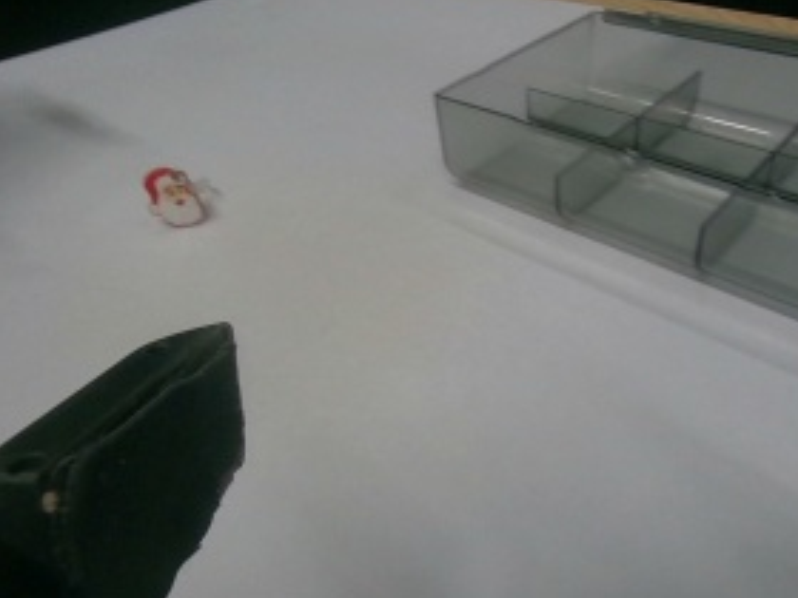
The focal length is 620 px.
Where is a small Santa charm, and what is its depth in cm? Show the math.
Pixel: (175, 206)
Endpoints: (159, 170), (187, 226)
Size in pixels = sqrt((187 - 159)^2 + (226 - 170)^2) = 63 px
Real size ≈ 2.6 cm
Distance from the camera = focal length * real size / size in pixels = 620 * 2.6 / 63 = 25.6 cm
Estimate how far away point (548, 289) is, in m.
0.229
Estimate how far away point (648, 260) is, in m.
0.236
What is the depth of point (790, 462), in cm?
16.9
